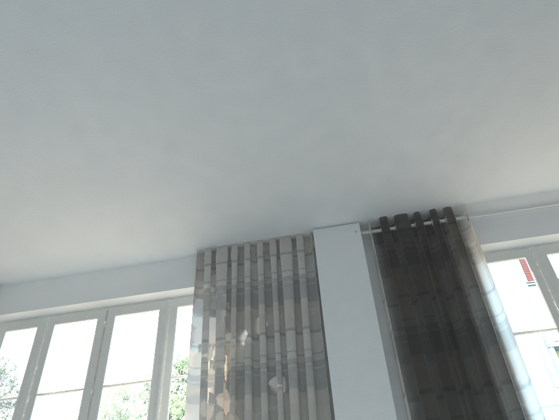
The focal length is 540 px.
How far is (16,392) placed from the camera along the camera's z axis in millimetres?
4154

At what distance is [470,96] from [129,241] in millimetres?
2799

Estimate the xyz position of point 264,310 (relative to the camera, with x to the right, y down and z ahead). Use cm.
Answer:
(-11, 74, 402)

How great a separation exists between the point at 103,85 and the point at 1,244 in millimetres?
1892

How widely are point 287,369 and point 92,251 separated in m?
1.93

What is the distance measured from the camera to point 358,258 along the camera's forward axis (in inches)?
162

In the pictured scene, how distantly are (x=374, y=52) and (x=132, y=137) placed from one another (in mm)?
1654

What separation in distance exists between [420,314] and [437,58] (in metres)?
1.73

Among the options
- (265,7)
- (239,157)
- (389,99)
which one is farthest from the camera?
(239,157)

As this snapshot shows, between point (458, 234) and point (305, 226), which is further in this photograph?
point (305, 226)

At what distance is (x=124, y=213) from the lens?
13.6 ft

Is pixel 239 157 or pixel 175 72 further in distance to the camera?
pixel 239 157

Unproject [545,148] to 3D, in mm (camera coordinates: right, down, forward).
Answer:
(1891, -439, 3850)

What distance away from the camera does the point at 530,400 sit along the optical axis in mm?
3313

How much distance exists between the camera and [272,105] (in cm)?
346

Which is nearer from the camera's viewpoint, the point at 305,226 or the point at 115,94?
the point at 115,94

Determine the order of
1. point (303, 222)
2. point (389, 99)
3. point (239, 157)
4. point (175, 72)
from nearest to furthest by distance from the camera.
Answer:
point (175, 72)
point (389, 99)
point (239, 157)
point (303, 222)

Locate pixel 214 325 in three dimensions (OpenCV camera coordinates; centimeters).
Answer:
(-49, 87, 407)

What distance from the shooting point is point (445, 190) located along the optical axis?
413 cm

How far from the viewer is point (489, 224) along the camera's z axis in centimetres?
425

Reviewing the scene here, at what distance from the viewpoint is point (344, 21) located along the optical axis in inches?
120

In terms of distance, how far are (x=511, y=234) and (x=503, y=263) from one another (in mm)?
236

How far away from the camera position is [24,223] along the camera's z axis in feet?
13.7
